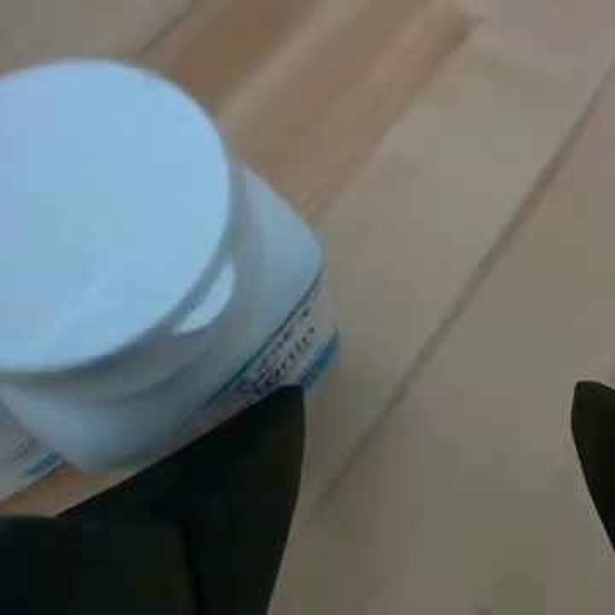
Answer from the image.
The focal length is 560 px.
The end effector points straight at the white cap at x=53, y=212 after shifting 4.7 centimeters left and 4.5 centimeters up.
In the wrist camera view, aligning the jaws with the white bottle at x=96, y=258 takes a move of 4.1 centimeters left and 4.1 centimeters up.
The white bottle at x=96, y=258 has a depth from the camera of 5.9 centimeters.
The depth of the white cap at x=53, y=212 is 6.1 centimeters.
